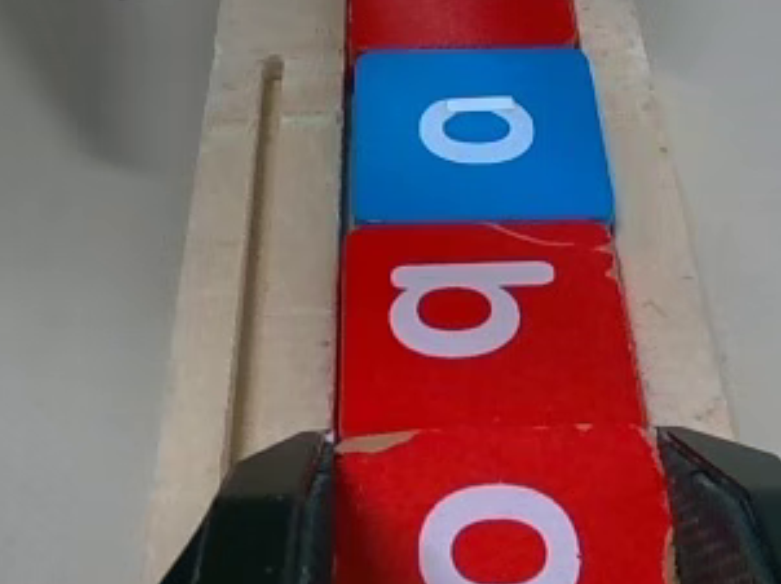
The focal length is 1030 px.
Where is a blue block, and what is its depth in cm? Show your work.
Position in the image: (440, 146)
Opposite edges: (350, 136), (601, 136)
Span in pixels = 601 - 350 = 251 px
True span ~ 3.0 cm
Depth = focal length * true span / span in pixels = 1030 * 3.0 / 251 = 12.3 cm
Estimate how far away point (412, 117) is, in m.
0.12
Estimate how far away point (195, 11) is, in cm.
15.8
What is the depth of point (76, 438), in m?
0.12
